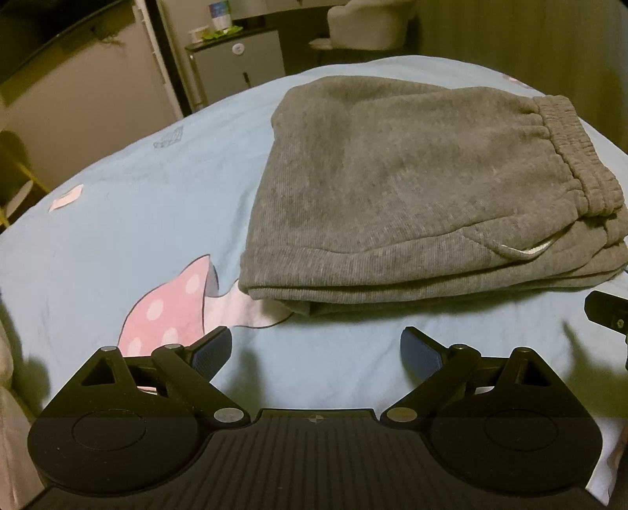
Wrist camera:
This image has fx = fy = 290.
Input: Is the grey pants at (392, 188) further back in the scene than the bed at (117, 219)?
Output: no
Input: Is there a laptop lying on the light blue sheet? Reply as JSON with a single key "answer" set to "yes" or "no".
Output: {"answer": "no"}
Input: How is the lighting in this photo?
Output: Dim, yellowish indoor light
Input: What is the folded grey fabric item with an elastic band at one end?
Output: It is a folded pair of grey pants.
